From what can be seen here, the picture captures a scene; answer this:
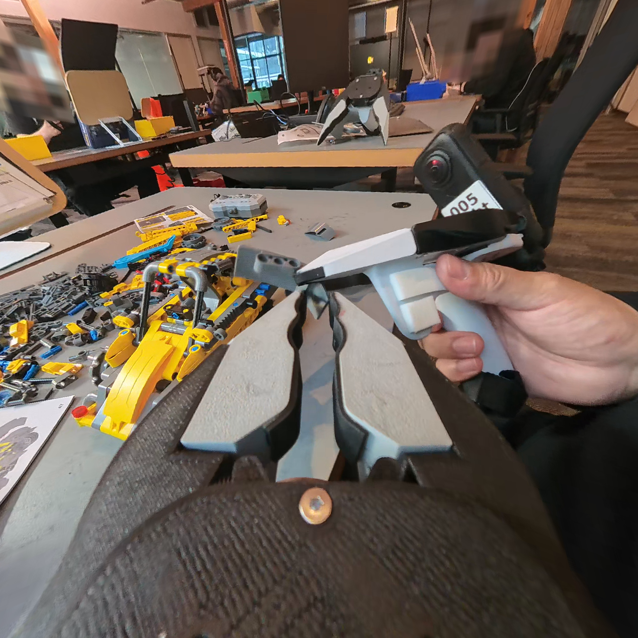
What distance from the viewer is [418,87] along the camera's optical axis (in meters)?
2.21

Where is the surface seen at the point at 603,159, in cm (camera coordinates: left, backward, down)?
(-301.4, -283.5, -168.4)

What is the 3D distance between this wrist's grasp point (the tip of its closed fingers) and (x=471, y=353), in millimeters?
102

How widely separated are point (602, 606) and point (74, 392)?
0.34 meters

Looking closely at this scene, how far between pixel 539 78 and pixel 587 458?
9.736 feet

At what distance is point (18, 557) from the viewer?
0.14 m

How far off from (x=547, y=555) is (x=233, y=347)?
0.295 feet

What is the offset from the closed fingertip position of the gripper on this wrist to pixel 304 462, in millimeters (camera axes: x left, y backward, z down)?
(9, -14, 104)

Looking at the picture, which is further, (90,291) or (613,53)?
(613,53)

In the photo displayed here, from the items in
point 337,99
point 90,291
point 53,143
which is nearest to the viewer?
point 90,291

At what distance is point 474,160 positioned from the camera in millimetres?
191

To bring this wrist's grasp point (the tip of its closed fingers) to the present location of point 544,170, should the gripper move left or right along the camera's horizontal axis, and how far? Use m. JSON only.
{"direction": "right", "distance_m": 0.688}

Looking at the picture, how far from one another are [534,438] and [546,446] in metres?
0.02

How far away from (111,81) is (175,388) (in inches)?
90.40

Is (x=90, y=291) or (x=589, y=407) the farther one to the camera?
(x=90, y=291)

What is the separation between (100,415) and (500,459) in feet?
0.71

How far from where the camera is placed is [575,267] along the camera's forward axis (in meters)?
1.44

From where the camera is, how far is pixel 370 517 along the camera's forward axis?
0.158ft

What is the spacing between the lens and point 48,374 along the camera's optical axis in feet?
0.80

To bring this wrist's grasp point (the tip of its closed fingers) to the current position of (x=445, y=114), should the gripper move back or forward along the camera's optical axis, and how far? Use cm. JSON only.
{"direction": "forward", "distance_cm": 71.4}

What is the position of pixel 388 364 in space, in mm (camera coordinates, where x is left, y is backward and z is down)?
(-23, -87, 15)

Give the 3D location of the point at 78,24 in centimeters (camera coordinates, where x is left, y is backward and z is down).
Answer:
(112.2, -124.9, -137.5)

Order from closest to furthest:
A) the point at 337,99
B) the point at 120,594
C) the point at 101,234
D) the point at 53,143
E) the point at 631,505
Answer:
1. the point at 120,594
2. the point at 631,505
3. the point at 101,234
4. the point at 337,99
5. the point at 53,143

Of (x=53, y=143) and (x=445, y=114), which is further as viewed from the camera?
(x=53, y=143)

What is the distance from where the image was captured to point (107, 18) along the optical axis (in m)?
4.83

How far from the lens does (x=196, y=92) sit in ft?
15.24

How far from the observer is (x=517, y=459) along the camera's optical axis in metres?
0.06
